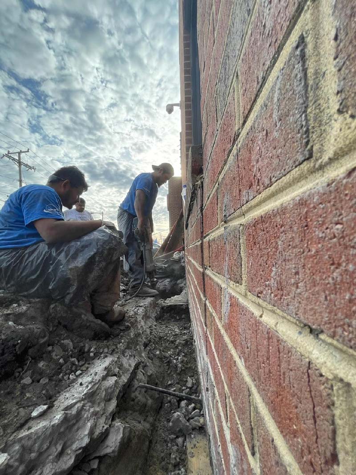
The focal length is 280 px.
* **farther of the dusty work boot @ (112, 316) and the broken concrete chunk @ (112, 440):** the dusty work boot
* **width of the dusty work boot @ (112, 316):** 0.10 m
